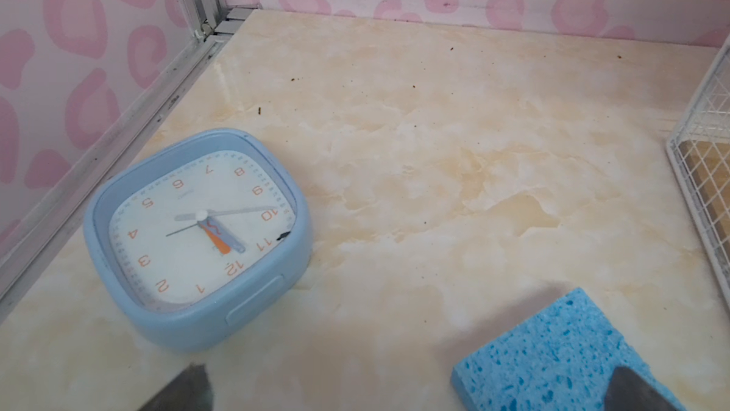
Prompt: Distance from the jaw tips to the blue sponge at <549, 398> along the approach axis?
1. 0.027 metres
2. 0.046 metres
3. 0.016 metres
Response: 2.

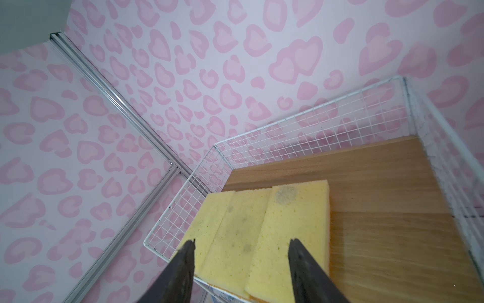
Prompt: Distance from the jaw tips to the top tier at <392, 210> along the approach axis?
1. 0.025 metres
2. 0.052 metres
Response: 2.

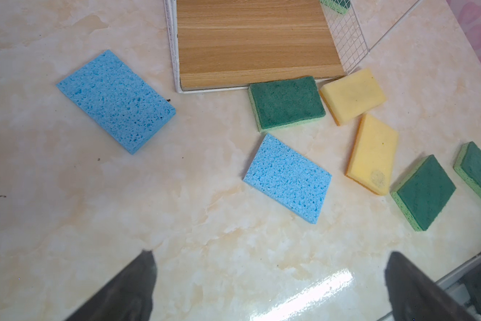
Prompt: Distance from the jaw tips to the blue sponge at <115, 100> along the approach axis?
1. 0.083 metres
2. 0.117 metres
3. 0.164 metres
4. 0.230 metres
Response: 4.

